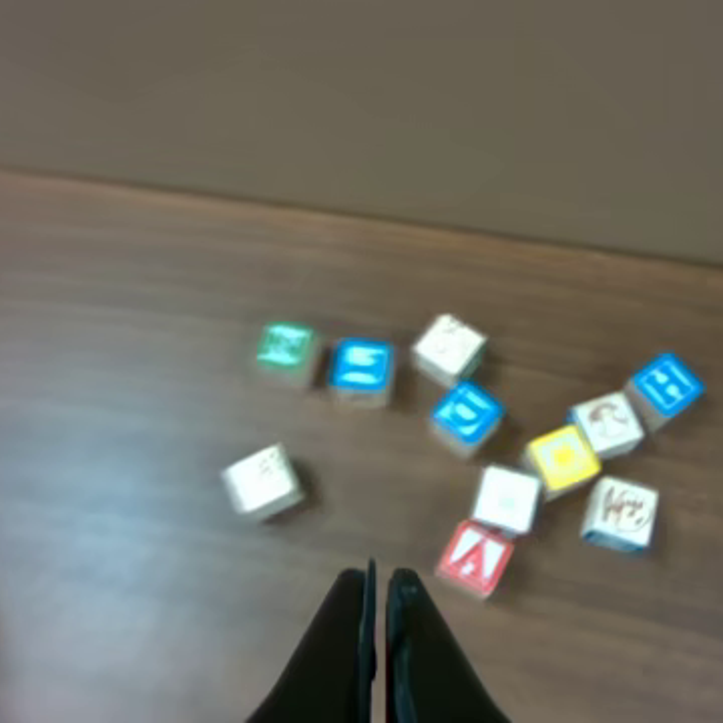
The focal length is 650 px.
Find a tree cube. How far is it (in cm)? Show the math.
Position in the image: (623, 503)
Edge pixels: (589, 507), (654, 523)
Apparent span = √((654 − 589)² + (523 − 507)²) = 67 px
True span ≈ 3.4 cm
Distance = focal length × true span ÷ apparent span = 650 × 3.4 ÷ 67 = 33.0 cm
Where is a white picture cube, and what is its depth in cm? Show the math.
Position in the image: (446, 350)
Edge pixels: (421, 333), (475, 369)
Apparent span = √((475 − 421)² + (369 − 333)²) = 65 px
True span ≈ 3.9 cm
Distance = focal length × true span ÷ apparent span = 650 × 3.9 ÷ 65 = 39.0 cm
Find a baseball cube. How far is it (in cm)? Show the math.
Position in the image: (663, 388)
Edge pixels: (637, 411), (688, 368)
Apparent span = √((688 − 637)² + (411 − 368)²) = 67 px
True span ≈ 3.8 cm
Distance = focal length × true span ÷ apparent span = 650 × 3.8 ÷ 67 = 36.9 cm
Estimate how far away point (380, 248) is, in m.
0.466
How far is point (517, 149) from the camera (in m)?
0.387
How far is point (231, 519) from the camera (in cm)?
39.3
